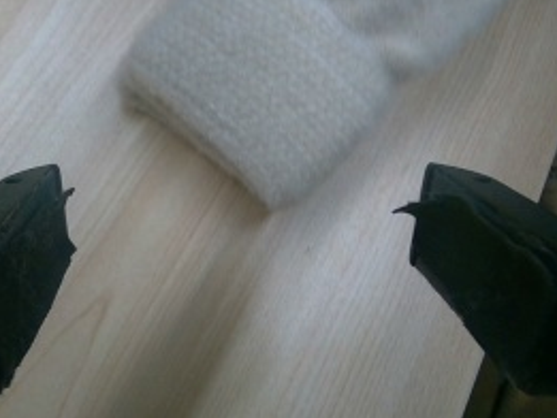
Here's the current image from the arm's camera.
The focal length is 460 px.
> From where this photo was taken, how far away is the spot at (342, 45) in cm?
Approx. 15.4 cm.
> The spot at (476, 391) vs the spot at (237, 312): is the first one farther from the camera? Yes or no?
Yes.
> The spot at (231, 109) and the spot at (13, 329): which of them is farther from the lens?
The spot at (231, 109).
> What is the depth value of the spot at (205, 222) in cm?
Approx. 15.8 cm.
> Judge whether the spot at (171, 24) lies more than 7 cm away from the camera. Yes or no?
Yes.
